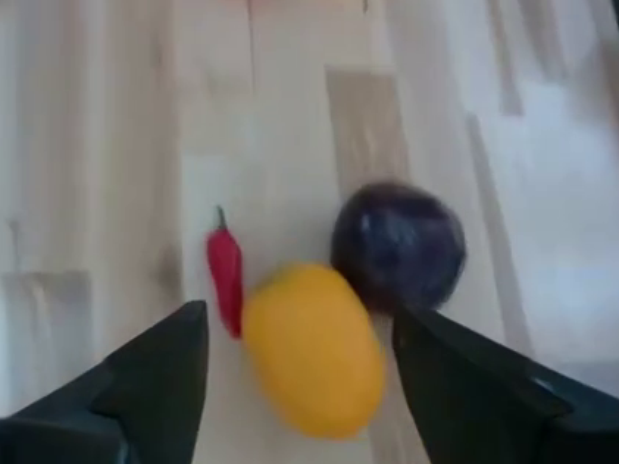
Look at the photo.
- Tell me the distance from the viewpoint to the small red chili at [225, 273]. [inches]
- 9.0in
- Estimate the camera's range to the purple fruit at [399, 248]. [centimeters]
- 21.2cm
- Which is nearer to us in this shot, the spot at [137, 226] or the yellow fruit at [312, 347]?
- The yellow fruit at [312, 347]
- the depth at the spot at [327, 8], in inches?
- 11.7in
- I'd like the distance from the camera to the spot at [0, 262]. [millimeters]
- 204mm
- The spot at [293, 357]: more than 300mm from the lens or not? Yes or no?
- No
